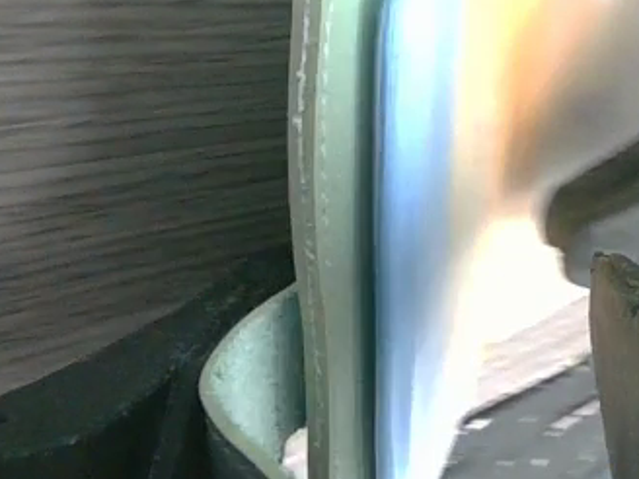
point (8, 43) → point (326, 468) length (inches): 2.9
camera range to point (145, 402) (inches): 3.3
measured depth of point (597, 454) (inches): 10.6
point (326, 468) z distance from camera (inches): 5.1
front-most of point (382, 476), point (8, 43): point (8, 43)
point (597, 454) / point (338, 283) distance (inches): 7.2
